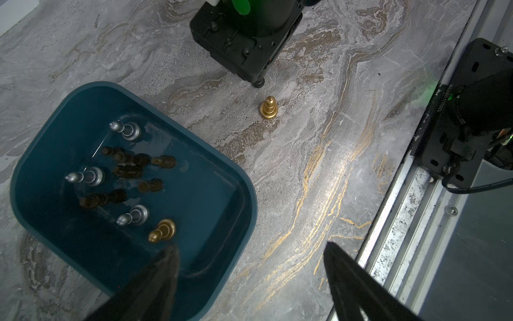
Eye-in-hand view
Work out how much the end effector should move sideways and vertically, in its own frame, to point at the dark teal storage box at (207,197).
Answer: Left by 0.060 m; down by 0.070 m
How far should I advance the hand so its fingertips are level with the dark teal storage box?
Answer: About 0.125 m
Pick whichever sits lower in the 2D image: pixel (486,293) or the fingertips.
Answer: Pixel (486,293)
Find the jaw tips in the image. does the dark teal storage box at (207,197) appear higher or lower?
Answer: Higher
